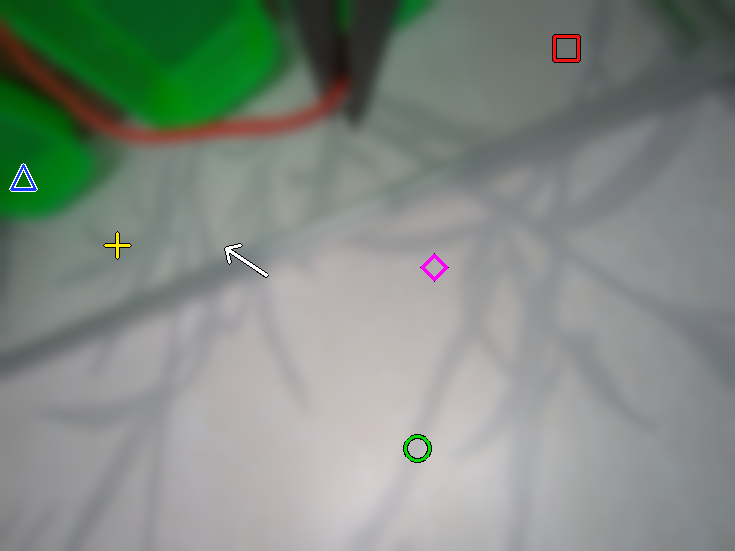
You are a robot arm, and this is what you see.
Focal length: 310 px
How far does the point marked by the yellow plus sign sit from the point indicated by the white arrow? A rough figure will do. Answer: A string stretched from the point indicated by the white arrow to the point marked by the yellow plus sign would measure 25 centimeters.
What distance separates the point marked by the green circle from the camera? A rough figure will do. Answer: The depth at the point marked by the green circle is 35 centimeters.
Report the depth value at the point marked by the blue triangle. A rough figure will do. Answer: In this image, the depth of the point marked by the blue triangle is roughly 58 centimeters.
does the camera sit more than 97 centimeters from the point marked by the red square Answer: No
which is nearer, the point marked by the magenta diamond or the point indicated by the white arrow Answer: Between the point marked by the magenta diamond and the point indicated by the white arrow, the one closer to the camera is the point marked by the magenta diamond.
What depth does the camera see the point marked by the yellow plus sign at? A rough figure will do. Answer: The estimated depth of the point marked by the yellow plus sign from the camera is 55 centimeters.
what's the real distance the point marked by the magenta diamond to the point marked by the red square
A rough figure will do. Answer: Going straight from the point marked by the magenta diamond to the point marked by the red square covers 32 centimeters.
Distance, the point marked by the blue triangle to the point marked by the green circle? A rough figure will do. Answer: A string stretched from the point marked by the blue triangle to the point marked by the green circle would measure 88 centimeters.
